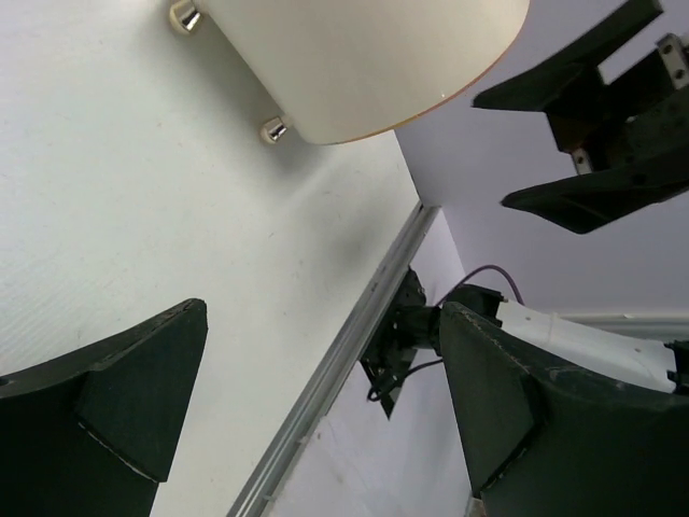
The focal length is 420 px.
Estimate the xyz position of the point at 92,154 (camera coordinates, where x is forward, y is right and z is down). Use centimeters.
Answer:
(30.1, -17.5, -7.8)

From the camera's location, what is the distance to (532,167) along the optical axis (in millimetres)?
699

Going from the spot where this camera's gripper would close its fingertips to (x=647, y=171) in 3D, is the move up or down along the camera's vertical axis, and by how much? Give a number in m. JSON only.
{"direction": "up", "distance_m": 0.072}

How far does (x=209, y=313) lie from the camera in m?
0.37

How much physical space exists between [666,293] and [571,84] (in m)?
0.61

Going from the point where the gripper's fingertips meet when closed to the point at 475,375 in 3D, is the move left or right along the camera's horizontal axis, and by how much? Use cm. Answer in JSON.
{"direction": "right", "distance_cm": 4.2}

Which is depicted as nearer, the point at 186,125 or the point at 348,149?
the point at 186,125

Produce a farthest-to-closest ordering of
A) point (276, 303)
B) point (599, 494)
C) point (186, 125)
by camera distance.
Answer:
1. point (276, 303)
2. point (186, 125)
3. point (599, 494)

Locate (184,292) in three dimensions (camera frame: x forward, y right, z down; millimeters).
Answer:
(353, -127, 25)

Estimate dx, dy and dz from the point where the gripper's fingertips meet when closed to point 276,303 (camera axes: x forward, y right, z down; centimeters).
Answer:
(28.9, -5.7, 2.5)

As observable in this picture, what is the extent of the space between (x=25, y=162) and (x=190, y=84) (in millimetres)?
158

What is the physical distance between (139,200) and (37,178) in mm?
69

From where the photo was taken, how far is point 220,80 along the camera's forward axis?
0.40 metres

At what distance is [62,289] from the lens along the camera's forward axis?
0.911 ft

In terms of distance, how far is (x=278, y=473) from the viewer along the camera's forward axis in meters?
0.42

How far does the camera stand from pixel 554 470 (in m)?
0.07

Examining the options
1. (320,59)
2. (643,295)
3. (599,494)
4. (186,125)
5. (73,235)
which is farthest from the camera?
(643,295)

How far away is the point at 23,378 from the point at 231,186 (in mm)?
341

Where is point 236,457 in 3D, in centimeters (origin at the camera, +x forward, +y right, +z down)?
(38.1, -9.1, 17.6)

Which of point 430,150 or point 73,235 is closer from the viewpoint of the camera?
point 73,235

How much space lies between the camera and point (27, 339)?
260 mm

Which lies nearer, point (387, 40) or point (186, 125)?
point (387, 40)

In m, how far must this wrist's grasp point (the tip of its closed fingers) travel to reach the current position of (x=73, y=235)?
0.22

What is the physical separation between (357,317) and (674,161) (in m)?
0.38

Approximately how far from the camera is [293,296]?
0.46 meters

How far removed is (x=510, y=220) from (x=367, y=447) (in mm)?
480

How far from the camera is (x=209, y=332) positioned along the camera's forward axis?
1.213ft
